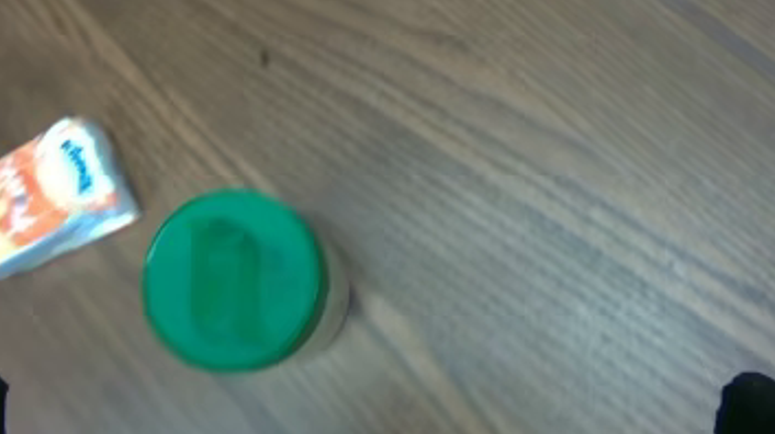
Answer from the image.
In this shot, the vertical image direction of the green lid with respect to the small orange tissue pack is down.
Horizontal move in the image needed to bring the small orange tissue pack to the green lid: right.
